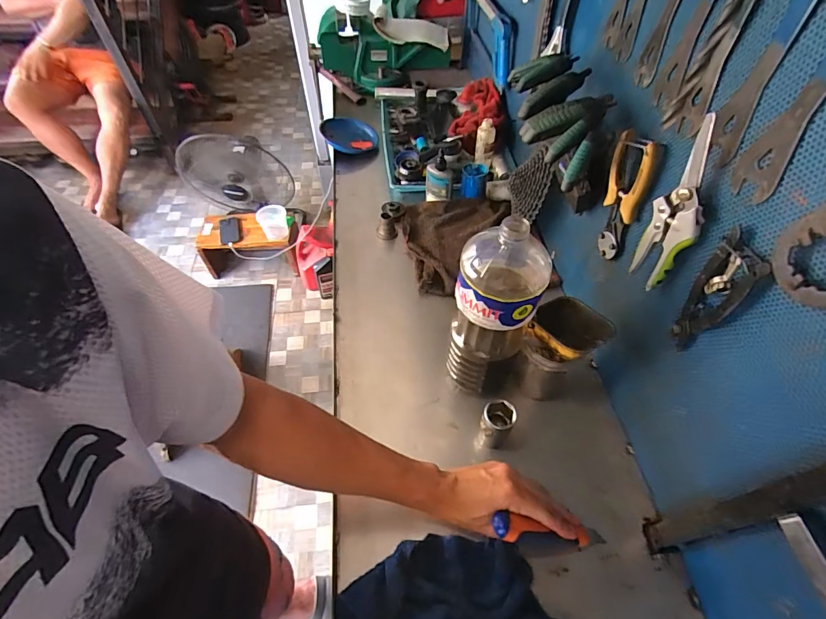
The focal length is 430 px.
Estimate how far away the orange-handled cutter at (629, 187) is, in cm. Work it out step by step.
Edge pixels: (639, 138), (609, 261)
Actual size across the line of sight: about 16.2 cm
Size in the image = sqrt((639 - 609)^2 + (261 - 138)^2) = 127 px
Distance from the camera = focal length * actual size / size in the image = 430 * 16.2 / 127 = 54.9 cm
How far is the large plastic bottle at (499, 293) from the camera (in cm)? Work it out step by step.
Edge pixels: (527, 221), (454, 382)
Actual size across the line of sight: about 23.4 cm
Size in the image = sqrt((527 - 454)^2 + (382 - 221)^2) = 177 px
Distance from the camera = focal length * actual size / size in the image = 430 * 23.4 / 177 = 56.8 cm
